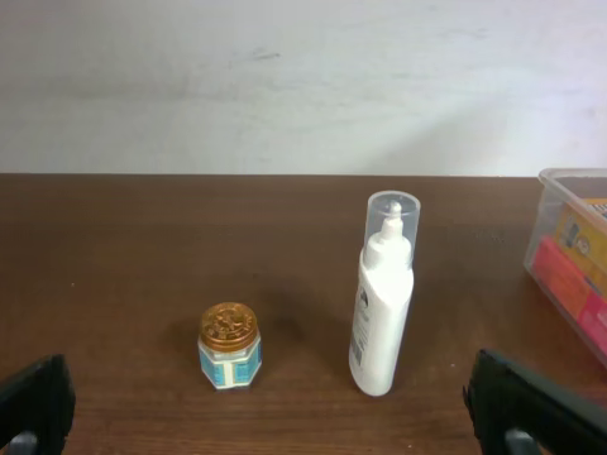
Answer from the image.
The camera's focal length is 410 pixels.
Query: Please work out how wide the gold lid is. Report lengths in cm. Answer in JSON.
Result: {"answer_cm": 3.8}
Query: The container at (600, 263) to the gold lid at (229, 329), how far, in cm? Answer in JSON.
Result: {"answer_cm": 28.8}
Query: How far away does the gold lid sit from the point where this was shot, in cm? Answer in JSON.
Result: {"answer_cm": 27.4}
